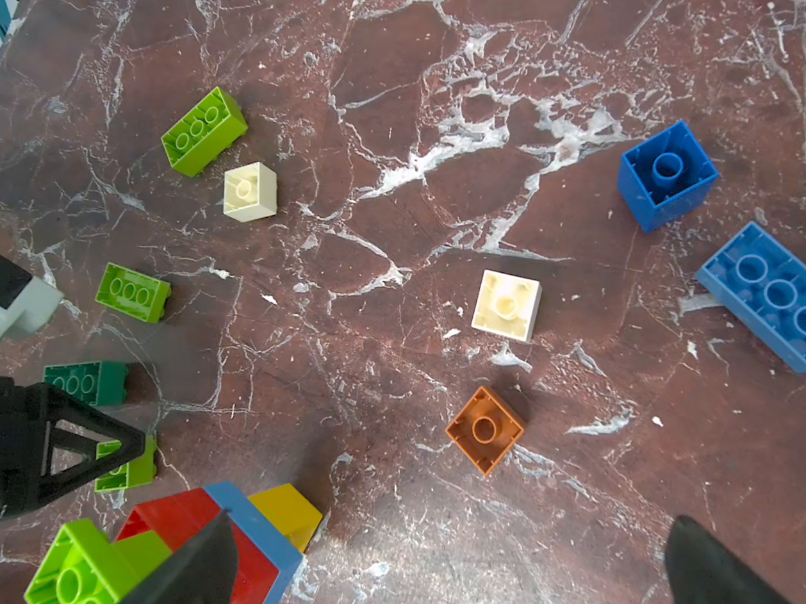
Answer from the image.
Question: Would the test x > width / 2 evaluate to true for the small cream brick at (250, 182)?
1) no 2) yes
Answer: 1

Question: Holding the small cream brick at (250, 182) still, which way must the gripper be shifted, right or left as the camera sees it, to end up at the small cream brick at (250, 182)?
1) right 2) left
Answer: 2

